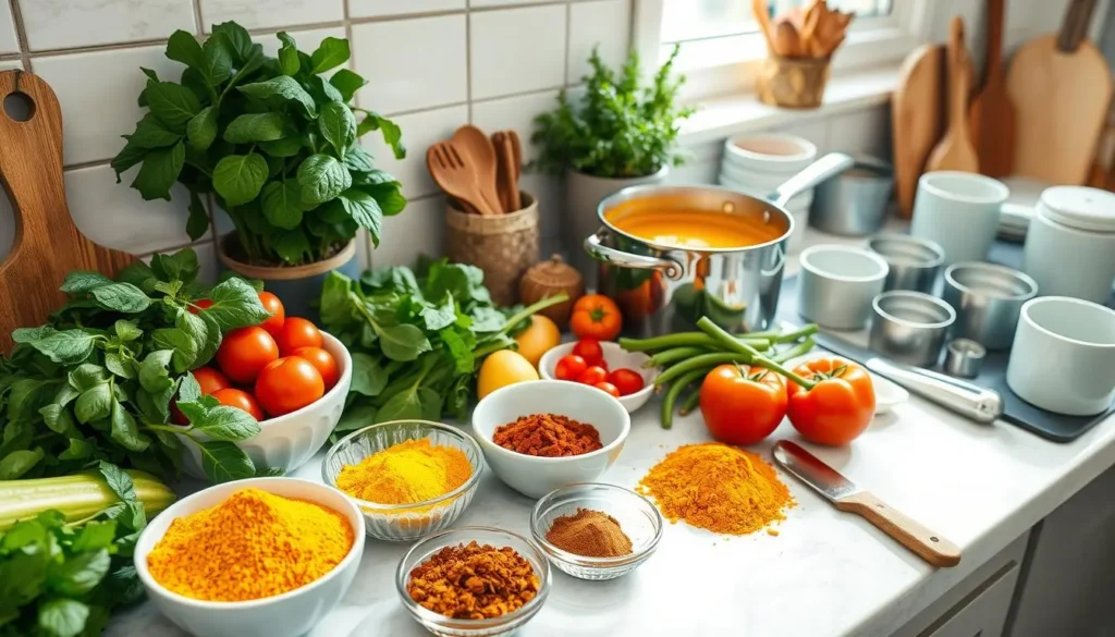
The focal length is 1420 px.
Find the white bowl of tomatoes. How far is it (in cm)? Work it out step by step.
Pixel: (278, 389)
Endpoints: (204, 478), (311, 323)
Size in pixels = sqrt((311 - 204)**2 + (478 - 323)**2) = 188 px
Actual size ~ 15.7 cm
Depth = focal length * actual size / size in pixels = 1420 * 15.7 / 188 = 118.6 cm
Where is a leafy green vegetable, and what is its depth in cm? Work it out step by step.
Pixel: (266, 146)
Endpoints: (148, 86), (396, 213)
Size in pixels = sqrt((396 - 148)**2 + (213 - 86)**2) = 279 px
Actual size ~ 24.0 cm
Depth = focal length * actual size / size in pixels = 1420 * 24.0 / 279 = 122.2 cm
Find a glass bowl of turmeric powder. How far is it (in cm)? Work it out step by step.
Pixel: (406, 476)
Endpoints: (321, 474), (479, 478)
Size in pixels = sqrt((479 - 321)**2 + (478 - 474)**2) = 158 px
Actual size ~ 13.2 cm
Depth = focal length * actual size / size in pixels = 1420 * 13.2 / 158 = 118.6 cm
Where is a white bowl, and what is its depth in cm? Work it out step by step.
Pixel: (292, 425)
Endpoints: (200, 479), (351, 382)
Size in pixels = sqrt((351 - 200)**2 + (479 - 382)**2) = 179 px
Actual size ~ 14.8 cm
Depth = focal length * actual size / size in pixels = 1420 * 14.8 / 179 = 117.4 cm
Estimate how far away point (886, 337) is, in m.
1.46
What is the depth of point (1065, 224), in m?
1.55
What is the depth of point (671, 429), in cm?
133.9
